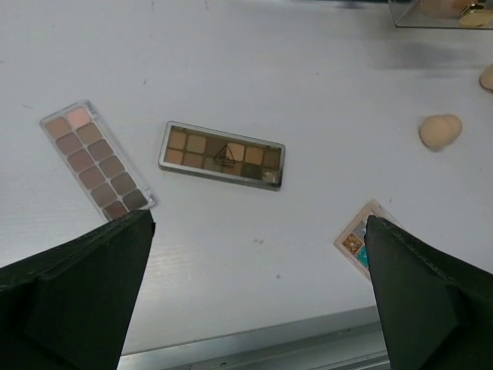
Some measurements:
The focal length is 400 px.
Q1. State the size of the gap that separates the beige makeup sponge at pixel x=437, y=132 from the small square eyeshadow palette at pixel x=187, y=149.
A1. 17.8 cm.

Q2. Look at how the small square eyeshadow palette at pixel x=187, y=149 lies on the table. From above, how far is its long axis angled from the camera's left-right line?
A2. 7°.

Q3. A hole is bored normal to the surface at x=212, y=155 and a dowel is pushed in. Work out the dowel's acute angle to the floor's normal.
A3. 1°.

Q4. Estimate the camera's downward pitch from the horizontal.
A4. 70°.

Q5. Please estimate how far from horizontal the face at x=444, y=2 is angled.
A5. 86°.

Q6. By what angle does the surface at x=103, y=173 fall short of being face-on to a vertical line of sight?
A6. 1°.

